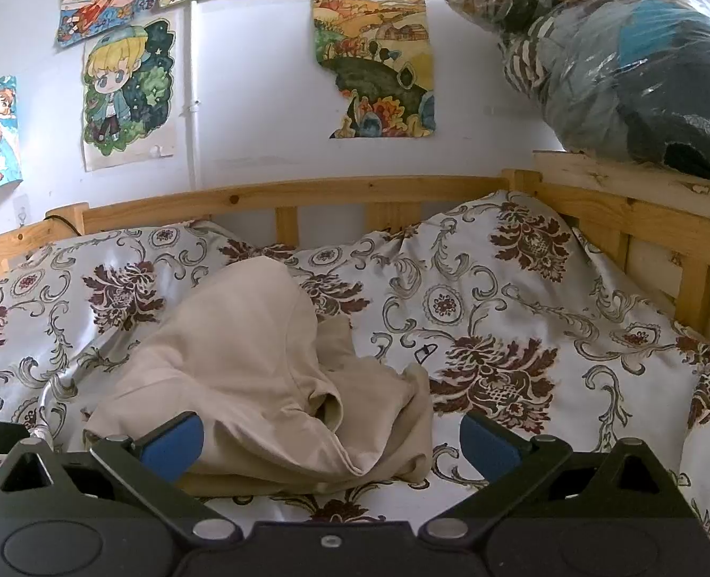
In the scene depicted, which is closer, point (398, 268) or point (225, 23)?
point (398, 268)

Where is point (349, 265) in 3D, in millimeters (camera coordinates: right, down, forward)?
(-10, -41, 706)

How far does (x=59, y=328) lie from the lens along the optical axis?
0.466 meters

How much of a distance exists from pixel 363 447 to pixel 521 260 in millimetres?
444

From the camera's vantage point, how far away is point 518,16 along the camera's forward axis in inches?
21.70

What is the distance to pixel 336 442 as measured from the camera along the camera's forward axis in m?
0.245

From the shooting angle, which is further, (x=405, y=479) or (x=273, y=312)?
(x=273, y=312)

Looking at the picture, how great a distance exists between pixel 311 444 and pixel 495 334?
31.8 centimetres

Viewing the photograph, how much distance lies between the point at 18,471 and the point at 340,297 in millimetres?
554

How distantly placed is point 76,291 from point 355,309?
0.452 meters

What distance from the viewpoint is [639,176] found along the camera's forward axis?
482 mm

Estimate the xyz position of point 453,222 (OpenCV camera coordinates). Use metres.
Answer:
(0.186, -0.126, 0.730)

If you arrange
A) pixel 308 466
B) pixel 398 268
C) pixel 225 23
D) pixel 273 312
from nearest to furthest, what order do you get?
pixel 308 466 < pixel 273 312 < pixel 398 268 < pixel 225 23

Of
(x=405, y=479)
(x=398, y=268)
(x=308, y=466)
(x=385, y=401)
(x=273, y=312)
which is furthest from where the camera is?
(x=398, y=268)

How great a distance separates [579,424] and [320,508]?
0.244 meters

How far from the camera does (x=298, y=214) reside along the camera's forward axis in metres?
0.829

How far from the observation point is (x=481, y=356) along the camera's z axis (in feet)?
1.525

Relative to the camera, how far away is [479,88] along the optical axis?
0.820 meters

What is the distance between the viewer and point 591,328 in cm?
45.2

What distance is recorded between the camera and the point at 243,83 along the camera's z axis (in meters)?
0.781

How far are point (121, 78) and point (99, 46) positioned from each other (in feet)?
0.441

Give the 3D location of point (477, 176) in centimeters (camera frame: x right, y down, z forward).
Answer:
(28.7, -26.4, 87.7)

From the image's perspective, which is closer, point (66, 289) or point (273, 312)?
point (273, 312)
